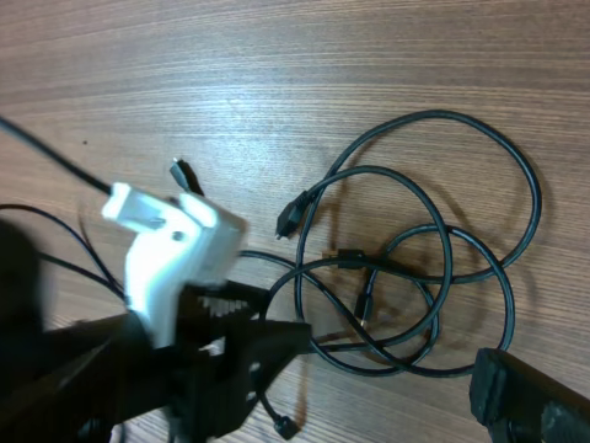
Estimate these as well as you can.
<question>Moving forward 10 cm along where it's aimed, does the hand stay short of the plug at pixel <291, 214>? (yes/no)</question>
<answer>Yes</answer>
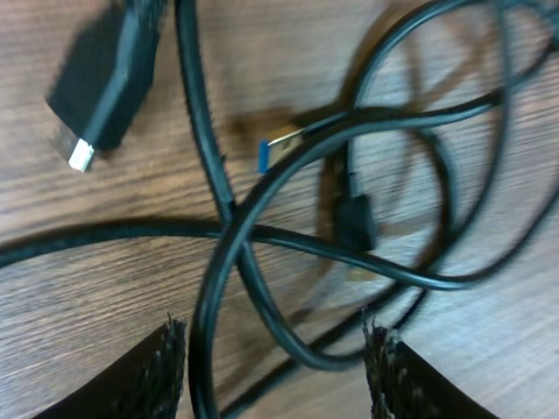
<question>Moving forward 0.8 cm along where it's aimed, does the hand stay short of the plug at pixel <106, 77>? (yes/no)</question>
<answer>Yes</answer>
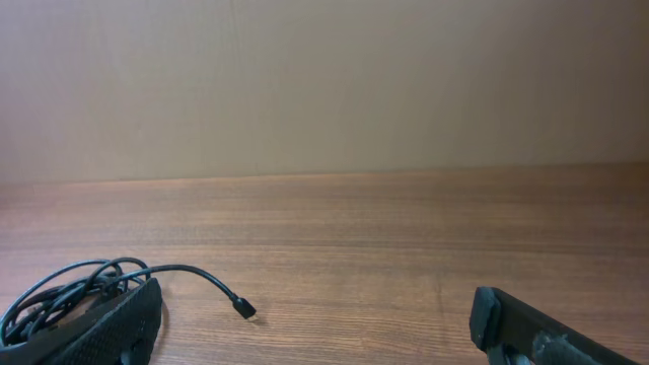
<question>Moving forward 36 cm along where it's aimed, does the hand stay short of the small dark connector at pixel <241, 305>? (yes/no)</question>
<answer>No</answer>
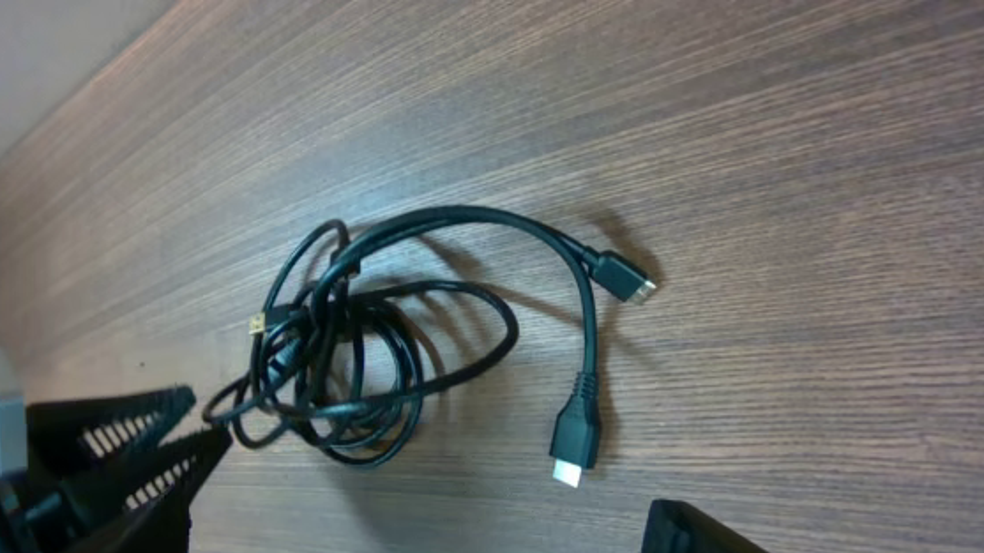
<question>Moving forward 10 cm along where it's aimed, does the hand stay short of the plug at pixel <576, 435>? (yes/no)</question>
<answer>Yes</answer>
